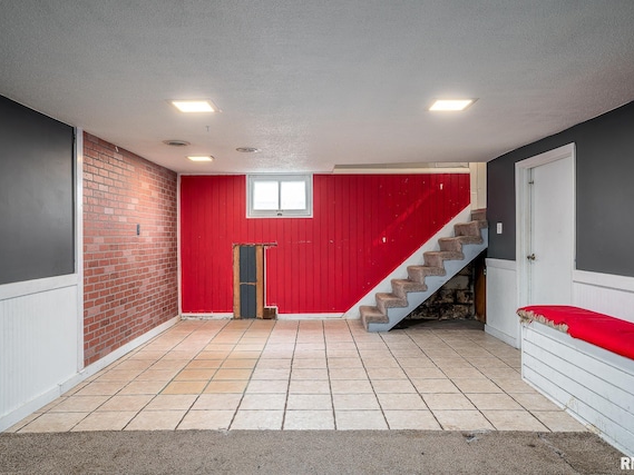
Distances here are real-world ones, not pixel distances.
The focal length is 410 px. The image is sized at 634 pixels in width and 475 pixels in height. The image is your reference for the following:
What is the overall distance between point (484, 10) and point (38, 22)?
2.14m

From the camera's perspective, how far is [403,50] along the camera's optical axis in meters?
2.31

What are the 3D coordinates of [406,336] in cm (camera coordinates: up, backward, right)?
(-136, -559, 122)

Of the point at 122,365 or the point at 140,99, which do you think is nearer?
the point at 140,99

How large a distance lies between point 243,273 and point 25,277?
3.77 m

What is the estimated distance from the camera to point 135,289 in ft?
16.8

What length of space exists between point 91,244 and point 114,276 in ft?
1.90

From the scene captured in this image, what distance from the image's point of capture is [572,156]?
400 centimetres

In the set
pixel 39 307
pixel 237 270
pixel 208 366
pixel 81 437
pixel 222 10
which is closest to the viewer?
pixel 222 10

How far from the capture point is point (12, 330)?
306 cm

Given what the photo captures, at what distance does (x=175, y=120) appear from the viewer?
12.1 ft

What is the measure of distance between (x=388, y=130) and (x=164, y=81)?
7.18ft

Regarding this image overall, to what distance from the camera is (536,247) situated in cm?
478

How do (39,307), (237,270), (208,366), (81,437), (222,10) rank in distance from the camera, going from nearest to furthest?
(222,10) → (81,437) → (39,307) → (208,366) → (237,270)

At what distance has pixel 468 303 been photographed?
680 cm

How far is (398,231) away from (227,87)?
14.9 feet

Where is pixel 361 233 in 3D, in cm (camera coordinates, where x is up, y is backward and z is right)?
(7, -681, 74)

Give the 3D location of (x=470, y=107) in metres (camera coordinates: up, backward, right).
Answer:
(1.08, -3.37, 1.27)

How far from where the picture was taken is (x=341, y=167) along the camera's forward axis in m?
6.73

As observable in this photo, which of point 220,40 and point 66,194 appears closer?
point 220,40

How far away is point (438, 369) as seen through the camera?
4.13m

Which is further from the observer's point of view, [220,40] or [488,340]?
[488,340]

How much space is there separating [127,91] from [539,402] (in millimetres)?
3951
